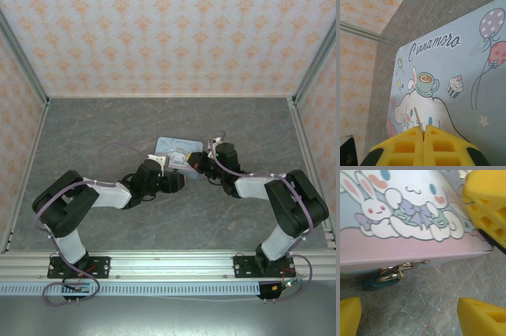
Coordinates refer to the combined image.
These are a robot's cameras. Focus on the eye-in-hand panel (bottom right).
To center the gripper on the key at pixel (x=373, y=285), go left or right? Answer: left
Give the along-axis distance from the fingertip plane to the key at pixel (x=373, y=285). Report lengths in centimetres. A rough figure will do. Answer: 1
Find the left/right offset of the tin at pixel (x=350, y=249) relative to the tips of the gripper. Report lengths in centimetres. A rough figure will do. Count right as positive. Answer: -2
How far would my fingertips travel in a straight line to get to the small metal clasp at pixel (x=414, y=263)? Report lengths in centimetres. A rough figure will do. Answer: 3
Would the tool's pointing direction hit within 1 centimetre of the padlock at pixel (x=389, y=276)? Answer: No
